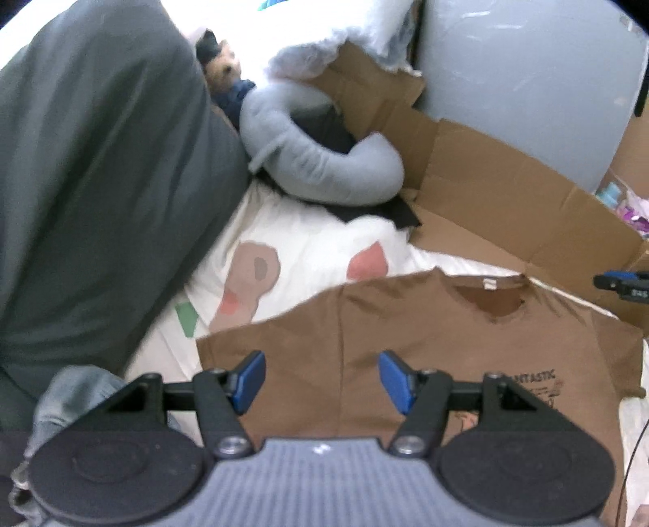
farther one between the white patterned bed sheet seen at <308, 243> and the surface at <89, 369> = the white patterned bed sheet seen at <308, 243>
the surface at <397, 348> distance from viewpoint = 388mm
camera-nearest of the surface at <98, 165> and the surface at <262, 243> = the surface at <98, 165>
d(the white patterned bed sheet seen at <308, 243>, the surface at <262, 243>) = 66mm
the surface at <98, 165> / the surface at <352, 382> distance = 391mm
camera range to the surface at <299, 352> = 390mm
